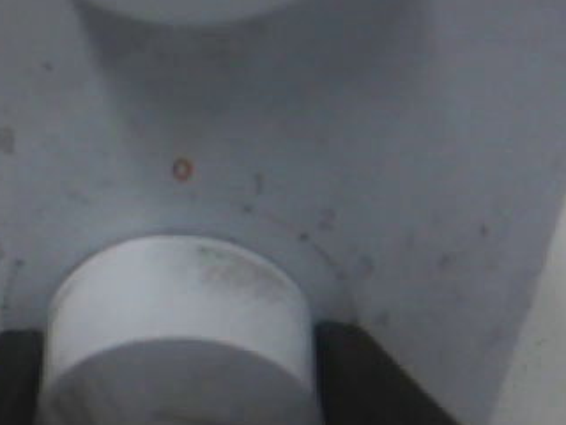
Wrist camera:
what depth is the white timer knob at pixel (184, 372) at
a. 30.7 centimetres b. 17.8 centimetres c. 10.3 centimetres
c

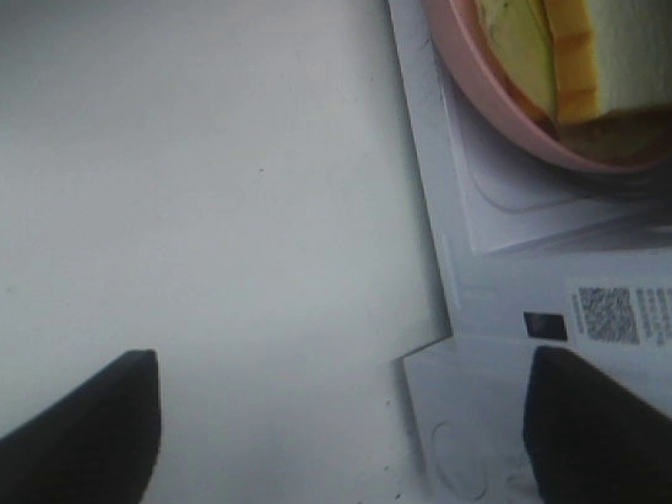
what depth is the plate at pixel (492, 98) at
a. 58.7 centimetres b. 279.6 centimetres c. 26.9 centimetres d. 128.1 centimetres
c

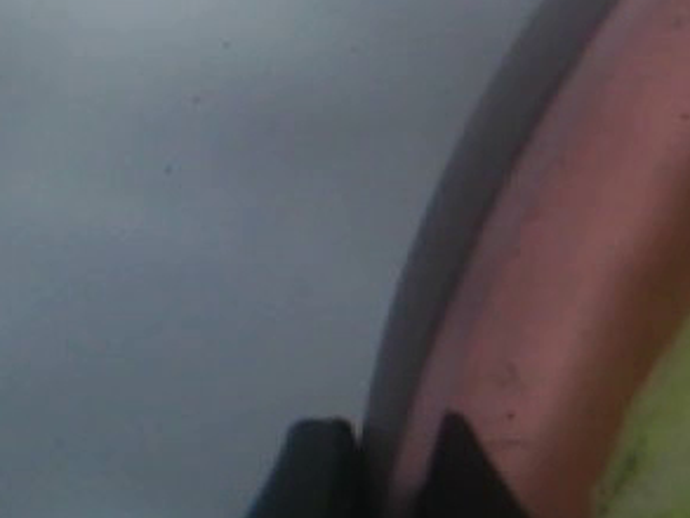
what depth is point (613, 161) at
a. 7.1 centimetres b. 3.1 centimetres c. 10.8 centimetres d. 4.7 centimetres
c

